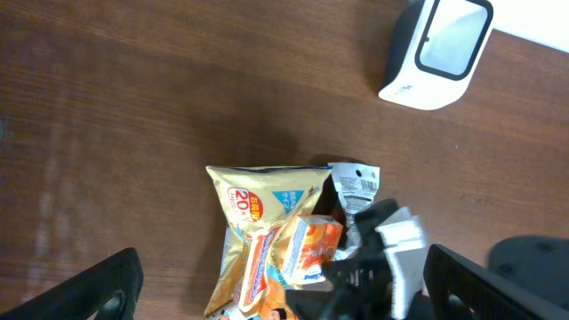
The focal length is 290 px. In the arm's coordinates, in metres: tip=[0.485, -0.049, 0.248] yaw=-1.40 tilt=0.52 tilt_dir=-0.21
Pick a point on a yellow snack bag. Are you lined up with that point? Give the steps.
Yellow snack bag: at (269, 194)
Where the gripper would land: (244, 200)
Gap right in the image ≈ 0.025 m
Gap up in the image ≈ 0.005 m
Image right, in the arm's axes = (cos(yaw), sin(yaw)) = (cos(-1.40), sin(-1.40)) = (0.170, -0.985)
Image up, in the arm's axes = (-sin(yaw), cos(yaw)) = (0.985, 0.170)
Move = gap right × image right + gap up × image up = 0.025 × (0.170, -0.985) + 0.005 × (0.985, 0.170) = (0.009, -0.024) m
Goal = tip + move = (0.485, -0.049) + (0.009, -0.024) = (0.494, -0.073) m
Distance to move = √(0.009² + (-0.024)²) = 0.026 m
Lined up (within 0.02 m)? 0.026 ≥ 0.02, so no
